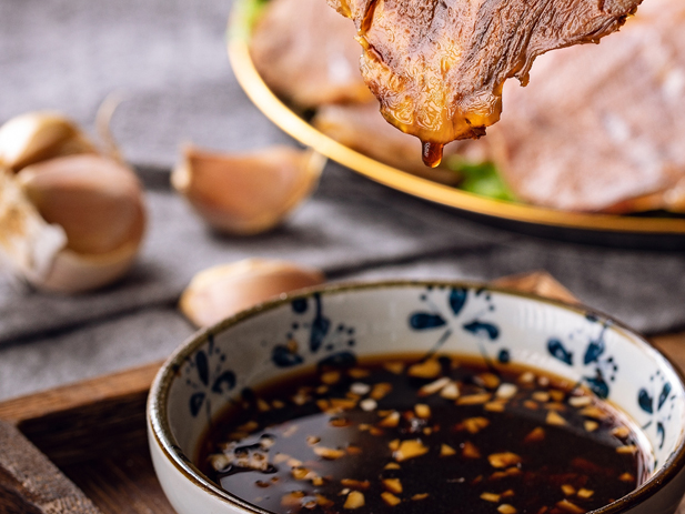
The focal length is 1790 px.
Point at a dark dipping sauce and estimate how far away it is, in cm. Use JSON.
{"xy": [424, 450], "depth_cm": 31.1}
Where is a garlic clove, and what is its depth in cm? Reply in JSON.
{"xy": [247, 185], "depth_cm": 42.2}
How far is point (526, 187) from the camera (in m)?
0.42
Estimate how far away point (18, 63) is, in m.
0.49
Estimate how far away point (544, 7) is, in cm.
29.3
